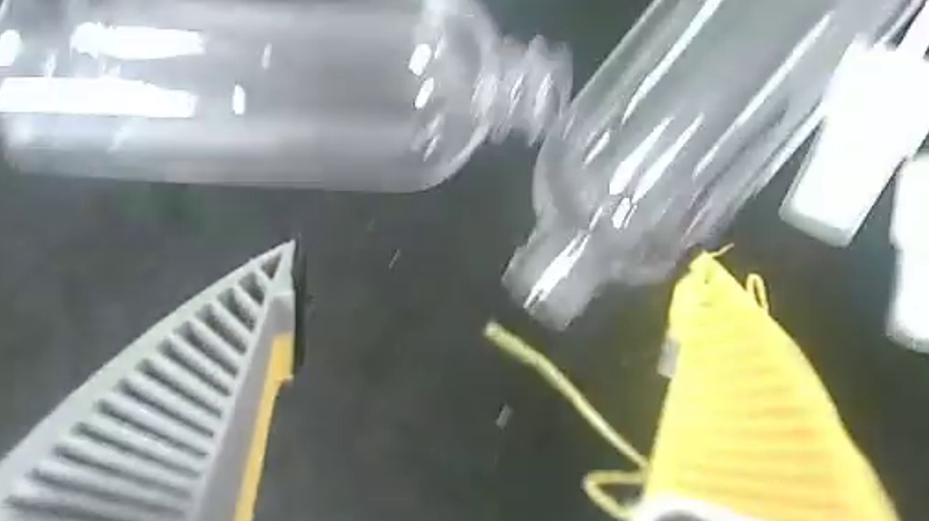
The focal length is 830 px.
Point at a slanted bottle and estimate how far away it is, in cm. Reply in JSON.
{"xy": [740, 70], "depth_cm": 18.8}
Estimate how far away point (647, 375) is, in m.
0.211
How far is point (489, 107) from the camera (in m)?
0.167
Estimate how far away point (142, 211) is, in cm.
20.0
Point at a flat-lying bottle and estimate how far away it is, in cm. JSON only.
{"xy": [245, 70], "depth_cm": 17.1}
